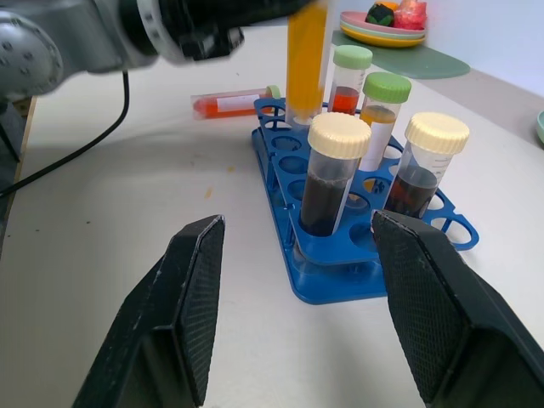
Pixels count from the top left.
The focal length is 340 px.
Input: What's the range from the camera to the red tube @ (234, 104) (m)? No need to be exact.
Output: 0.43 metres
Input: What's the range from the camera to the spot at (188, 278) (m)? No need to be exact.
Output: 0.07 metres
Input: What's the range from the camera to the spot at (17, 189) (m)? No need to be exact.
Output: 0.31 metres
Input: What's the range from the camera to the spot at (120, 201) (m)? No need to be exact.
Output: 0.31 metres
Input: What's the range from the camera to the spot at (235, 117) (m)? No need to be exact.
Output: 0.44 metres
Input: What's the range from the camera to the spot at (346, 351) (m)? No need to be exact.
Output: 0.21 metres
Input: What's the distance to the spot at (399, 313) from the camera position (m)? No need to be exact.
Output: 0.08 metres
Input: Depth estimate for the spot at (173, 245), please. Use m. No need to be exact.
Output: 0.08 metres
